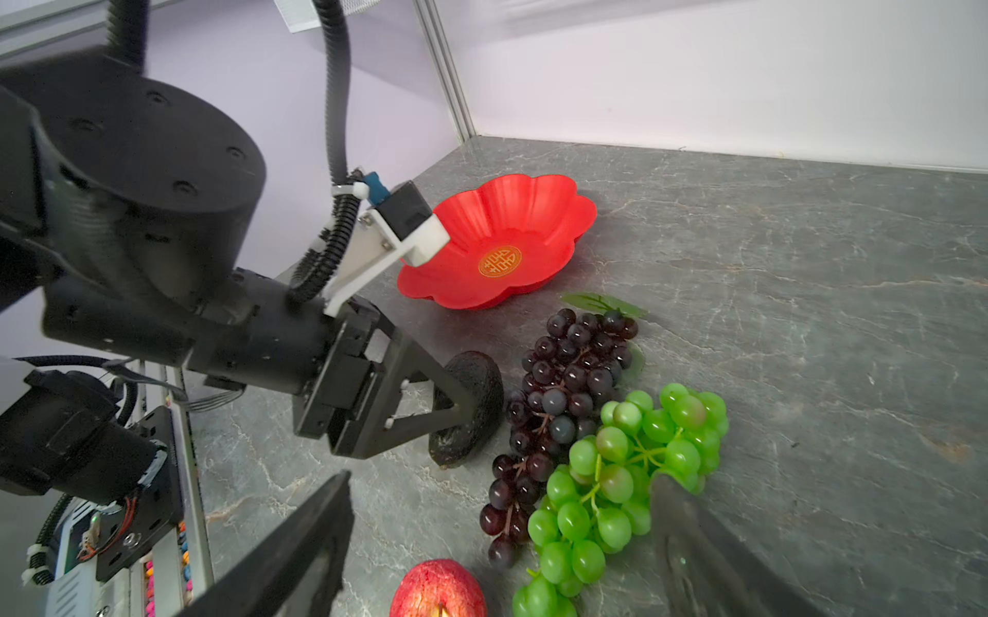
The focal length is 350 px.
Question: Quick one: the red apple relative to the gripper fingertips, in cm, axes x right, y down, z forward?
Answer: (-3.3, 10.3, 10.0)

